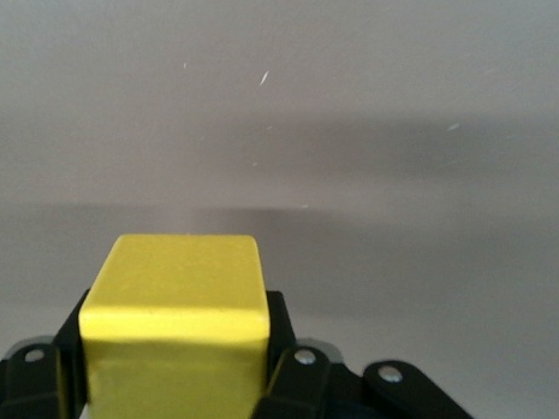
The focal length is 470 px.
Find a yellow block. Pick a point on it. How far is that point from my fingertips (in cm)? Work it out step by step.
Where the fingertips would meet: at (186, 317), depth ≈ 16.4 cm
Yellow block: at (174, 317), depth ≈ 12.6 cm
Forward = object depth - fingertip depth = 12.6 - 16.4 = -3.8 cm
Right of the fingertips ≈ -0.1 cm
Down from the fingertips ≈ -1.4 cm
Total distance = sqrt(forward^2 + right^2 + down^2) = sqrt((-3.8)^2 + (-0.1)^2 + (-1.4)^2) = 4.1 cm
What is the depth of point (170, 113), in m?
0.234
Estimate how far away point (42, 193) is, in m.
0.247
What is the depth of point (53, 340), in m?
0.126
